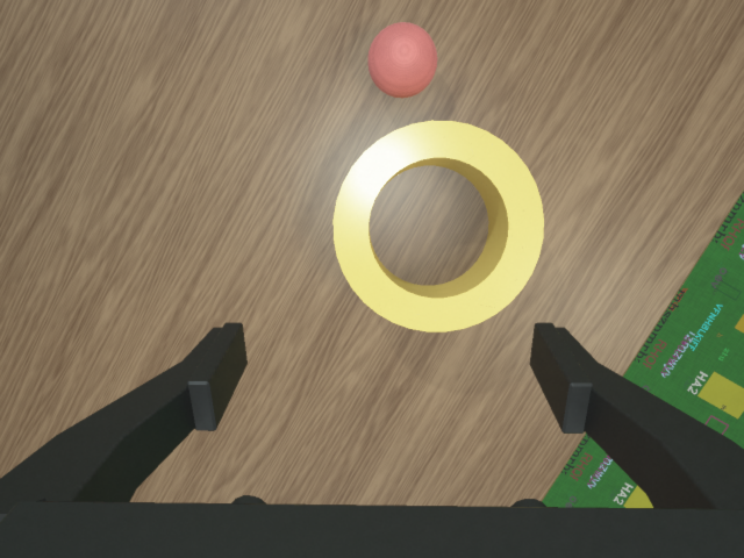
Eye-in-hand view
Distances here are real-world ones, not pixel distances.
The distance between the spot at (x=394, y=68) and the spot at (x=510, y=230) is 0.11 m.
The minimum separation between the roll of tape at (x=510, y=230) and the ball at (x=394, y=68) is 0.02 m.
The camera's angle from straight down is 8 deg.
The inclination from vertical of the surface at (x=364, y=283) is 90 deg.
